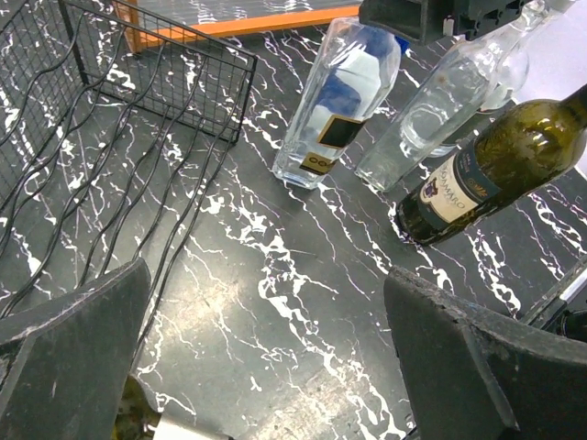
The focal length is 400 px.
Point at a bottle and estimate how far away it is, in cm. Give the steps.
Position in the image: (526, 148)
Edge pixels: (519, 105), (559, 175)
Size in the image = √((559 − 519)² + (175 − 105)²) = 81 px
Real size ≈ 6.9 cm
Distance from the camera = focal length × real size / size in the image = 400 × 6.9 / 81 = 34.1 cm
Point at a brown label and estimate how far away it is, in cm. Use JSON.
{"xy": [315, 164], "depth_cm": 43.1}
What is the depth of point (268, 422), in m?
0.383
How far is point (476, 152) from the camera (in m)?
0.373
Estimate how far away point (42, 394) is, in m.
0.082
